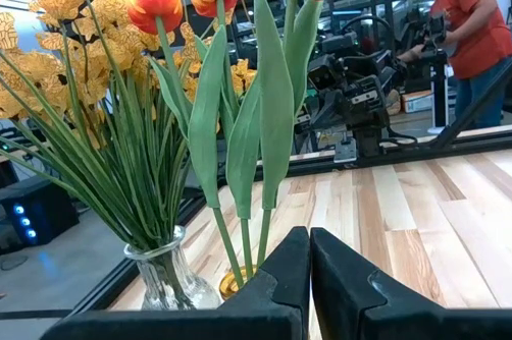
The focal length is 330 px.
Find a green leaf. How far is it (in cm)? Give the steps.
Location: (277, 106)
Edges: (260, 104), (293, 103)
Span in the image = √((293 − 260)² + (104 − 103)²) = 33 px
Actual span ≈ 1.5 cm
Distance from the camera = focal length × actual span ÷ span in the image = 330 × 1.5 ÷ 33 = 15.0 cm
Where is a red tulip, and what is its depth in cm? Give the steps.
Location: (142, 18)
Edges: (129, 17), (182, 17)
Span in the image = 182 − 129 = 53 px
Actual span ≈ 3.1 cm
Distance from the camera = focal length × actual span ÷ span in the image = 330 × 3.1 ÷ 53 = 19.3 cm
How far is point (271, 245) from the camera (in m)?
0.493
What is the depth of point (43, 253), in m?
2.833
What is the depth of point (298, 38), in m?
0.160
